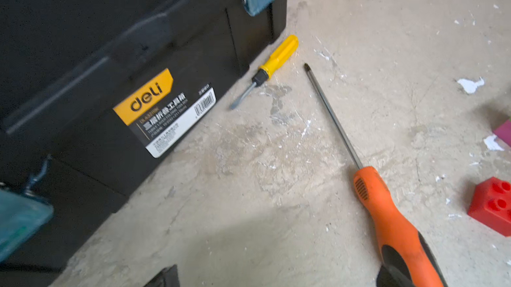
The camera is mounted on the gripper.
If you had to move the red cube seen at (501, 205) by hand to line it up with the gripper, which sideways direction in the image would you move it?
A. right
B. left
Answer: B. left
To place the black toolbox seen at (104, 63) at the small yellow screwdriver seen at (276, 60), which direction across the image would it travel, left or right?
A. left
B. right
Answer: B. right
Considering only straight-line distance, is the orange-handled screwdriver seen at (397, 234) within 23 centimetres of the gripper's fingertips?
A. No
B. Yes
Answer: B. Yes
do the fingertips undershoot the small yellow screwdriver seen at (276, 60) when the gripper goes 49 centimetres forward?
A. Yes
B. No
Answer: B. No
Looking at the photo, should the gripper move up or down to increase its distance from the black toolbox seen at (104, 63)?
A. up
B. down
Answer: B. down
